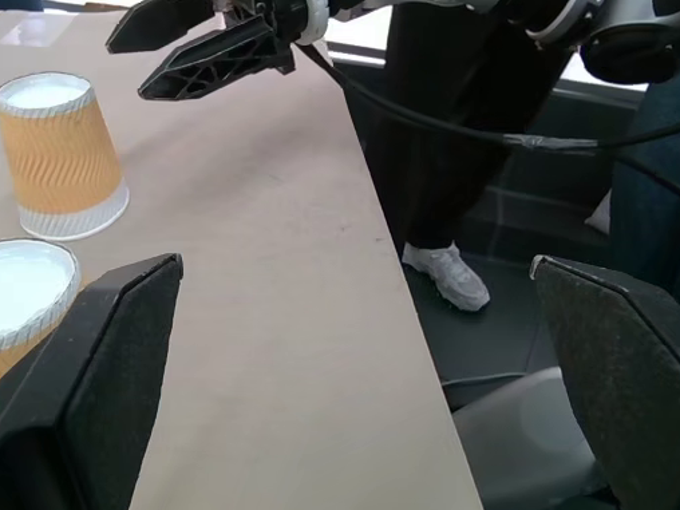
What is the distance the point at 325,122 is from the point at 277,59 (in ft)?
0.45

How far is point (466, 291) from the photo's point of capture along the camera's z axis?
127.7 cm

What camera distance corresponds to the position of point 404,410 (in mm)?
241

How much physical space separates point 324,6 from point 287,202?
123 mm

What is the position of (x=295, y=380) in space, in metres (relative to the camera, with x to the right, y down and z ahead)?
(-0.021, 0.058, 0.246)

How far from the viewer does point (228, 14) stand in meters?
0.31

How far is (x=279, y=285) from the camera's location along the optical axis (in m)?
0.29

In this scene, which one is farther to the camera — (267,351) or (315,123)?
(315,123)

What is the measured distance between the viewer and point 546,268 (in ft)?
0.34

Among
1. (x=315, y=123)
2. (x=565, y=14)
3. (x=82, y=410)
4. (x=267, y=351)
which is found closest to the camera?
(x=82, y=410)

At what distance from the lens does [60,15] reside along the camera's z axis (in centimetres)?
56.5

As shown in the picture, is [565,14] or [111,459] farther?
[565,14]

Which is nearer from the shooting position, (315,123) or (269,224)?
(269,224)

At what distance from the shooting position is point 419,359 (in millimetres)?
263

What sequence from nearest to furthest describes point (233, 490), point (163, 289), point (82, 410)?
point (82, 410) → point (163, 289) → point (233, 490)

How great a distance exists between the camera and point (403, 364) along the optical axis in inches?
10.23

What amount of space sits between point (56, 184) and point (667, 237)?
1033 millimetres

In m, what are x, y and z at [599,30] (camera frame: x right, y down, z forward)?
(0.157, -0.137, 0.322)

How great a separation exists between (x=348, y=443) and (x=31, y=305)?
5.37 inches

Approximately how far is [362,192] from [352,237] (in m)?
0.05

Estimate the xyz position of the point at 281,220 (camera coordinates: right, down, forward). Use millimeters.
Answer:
(-37, -22, 334)

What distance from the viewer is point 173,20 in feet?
1.01
